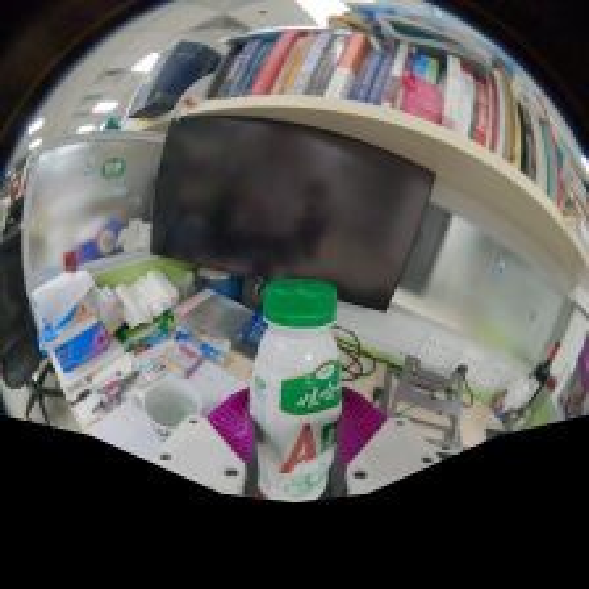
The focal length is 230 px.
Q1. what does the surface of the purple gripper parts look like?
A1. it has lots of fine lines or ridges running across it.

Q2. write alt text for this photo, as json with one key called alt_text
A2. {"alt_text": "a gripper holding a white bottle with a green cap in front of a messy desk, with a dark monitor and a shelf of books behind it"}

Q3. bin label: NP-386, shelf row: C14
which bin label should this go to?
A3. NP-386

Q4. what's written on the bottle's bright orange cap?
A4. the cap is actually green, and no writing is readable on it

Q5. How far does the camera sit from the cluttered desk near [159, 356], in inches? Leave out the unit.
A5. 14.7

